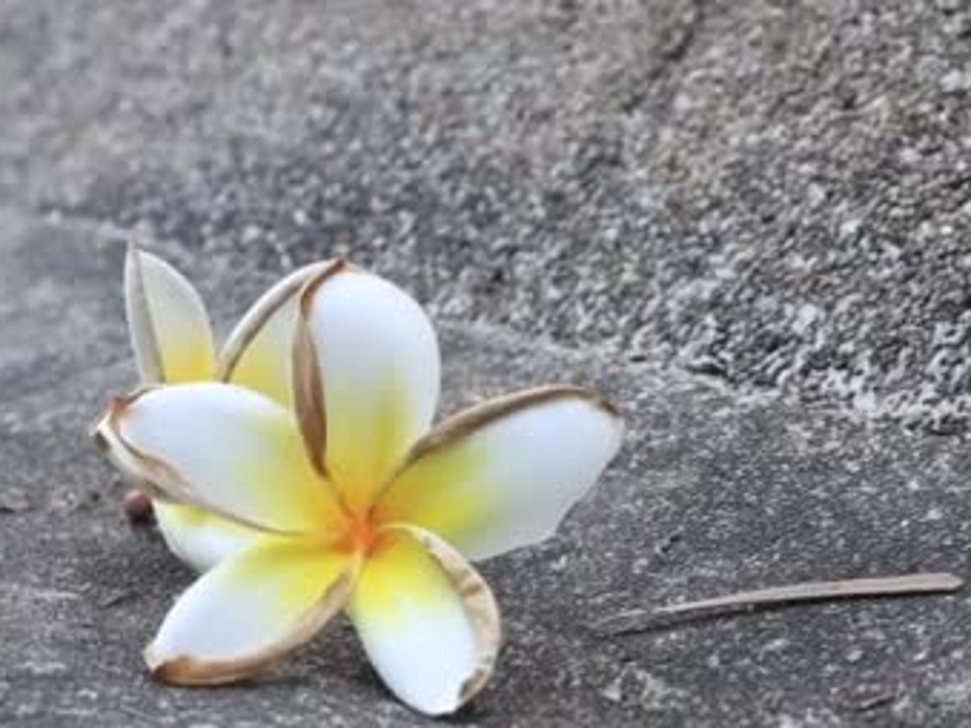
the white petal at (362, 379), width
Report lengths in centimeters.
Around 2.1 centimeters
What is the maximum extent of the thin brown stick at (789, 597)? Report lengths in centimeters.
Around 5.7 centimeters
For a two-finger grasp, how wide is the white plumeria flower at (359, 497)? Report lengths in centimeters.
Around 7.0 centimeters
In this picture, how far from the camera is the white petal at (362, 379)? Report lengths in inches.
Around 17.4 inches
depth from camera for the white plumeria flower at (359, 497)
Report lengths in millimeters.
Around 446 millimeters
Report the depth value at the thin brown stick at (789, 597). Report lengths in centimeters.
Around 46.5 centimeters
